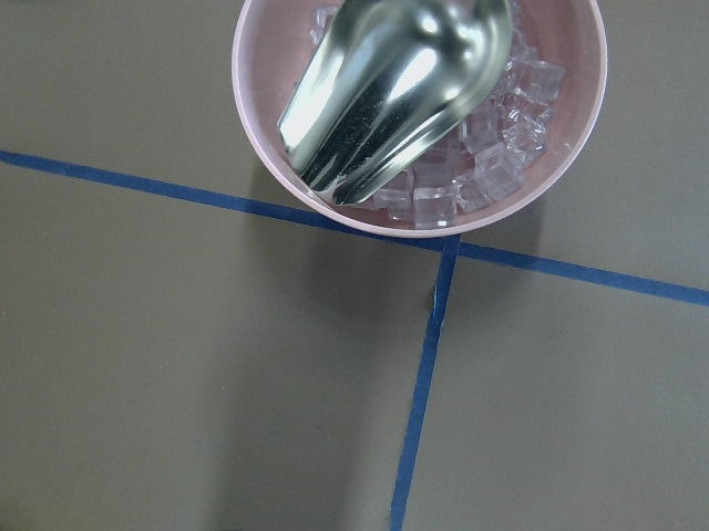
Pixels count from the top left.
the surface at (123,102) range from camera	0.386 m
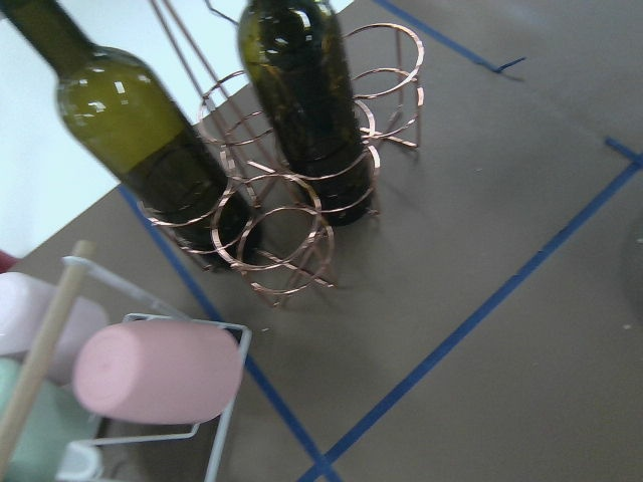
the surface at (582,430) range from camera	0.367 m
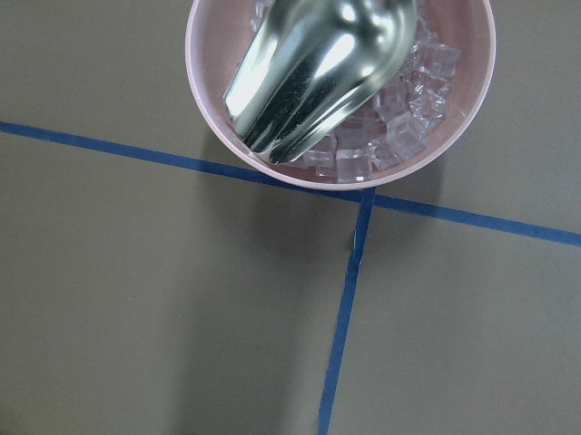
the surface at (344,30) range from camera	0.280 m
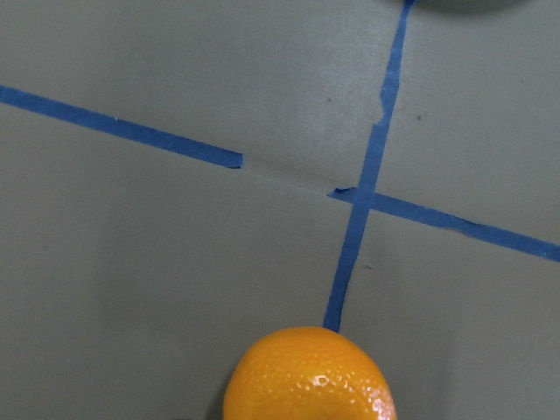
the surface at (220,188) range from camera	0.225 m
